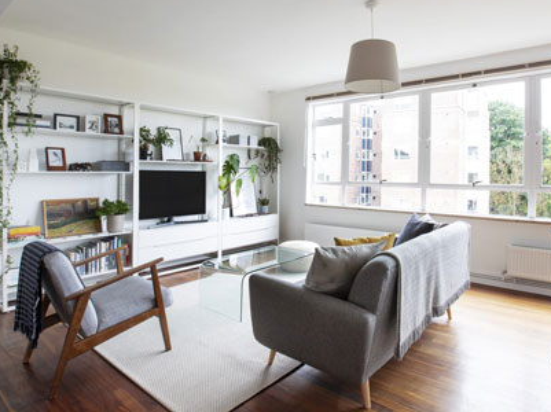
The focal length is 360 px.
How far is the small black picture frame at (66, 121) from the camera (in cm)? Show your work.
Opposite edges: (53, 121), (80, 123)
True size ≈ 27.8 cm
Size in the image = √((80 − 53)² + (123 − 121)²) = 27 px
Distance from the camera = focal length × true size / size in the image = 360 × 27.8 / 27 = 370.7 cm
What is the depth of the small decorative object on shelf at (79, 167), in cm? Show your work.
Opposite edges: (67, 166), (93, 166)
True size ≈ 26.5 cm
Size in the image = 93 − 67 = 26 px
Distance from the camera = focal length × true size / size in the image = 360 × 26.5 / 26 = 366.9 cm
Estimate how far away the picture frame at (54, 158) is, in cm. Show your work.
Opposite edges: (55, 147), (55, 170)
True size ≈ 24.0 cm
Size in the image = 170 − 147 = 23 px
Distance from the camera = focal length × true size / size in the image = 360 × 24.0 / 23 = 375.7 cm
